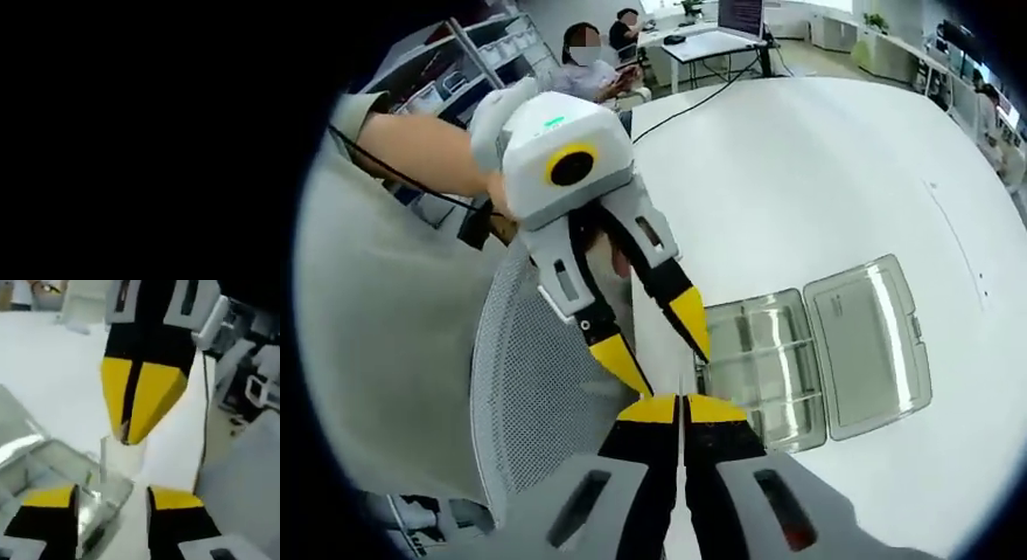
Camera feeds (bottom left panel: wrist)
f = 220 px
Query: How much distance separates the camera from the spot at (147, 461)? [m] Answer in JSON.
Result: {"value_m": 0.367}
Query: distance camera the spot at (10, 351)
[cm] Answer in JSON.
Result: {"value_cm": 55.7}
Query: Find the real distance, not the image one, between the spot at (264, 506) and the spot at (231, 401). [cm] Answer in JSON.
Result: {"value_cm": 274.2}
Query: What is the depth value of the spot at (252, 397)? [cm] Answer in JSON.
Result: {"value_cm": 235.9}
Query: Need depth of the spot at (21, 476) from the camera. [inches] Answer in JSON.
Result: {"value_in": 8.7}
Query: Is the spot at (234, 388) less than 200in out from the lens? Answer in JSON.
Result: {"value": true}
